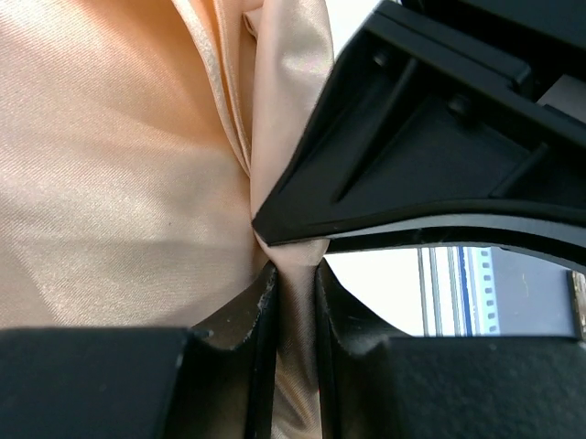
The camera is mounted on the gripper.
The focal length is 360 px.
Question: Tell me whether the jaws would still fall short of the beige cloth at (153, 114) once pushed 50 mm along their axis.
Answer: no

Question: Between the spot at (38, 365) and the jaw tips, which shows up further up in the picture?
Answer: The jaw tips are further up in the picture.

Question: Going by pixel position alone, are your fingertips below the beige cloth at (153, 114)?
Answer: Yes.

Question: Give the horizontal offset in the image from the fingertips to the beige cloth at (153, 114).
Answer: About 0.049 m to the left.

